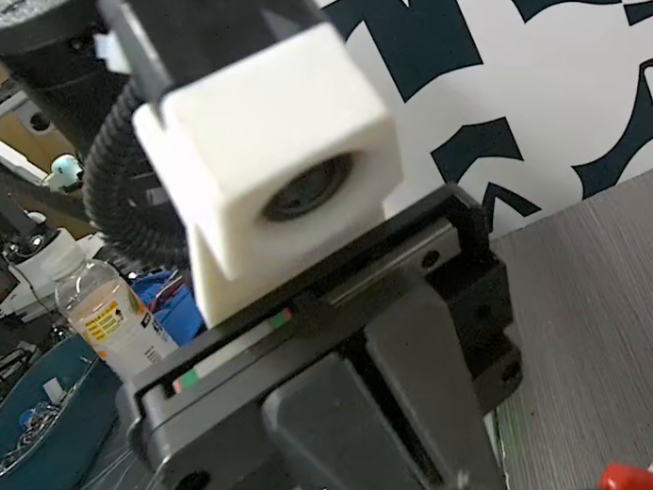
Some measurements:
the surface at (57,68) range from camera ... 0.18 m.
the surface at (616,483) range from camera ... 0.13 m.
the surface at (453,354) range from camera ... 0.15 m.
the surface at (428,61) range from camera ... 0.68 m.
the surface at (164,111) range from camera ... 0.10 m.
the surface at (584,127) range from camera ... 0.69 m.
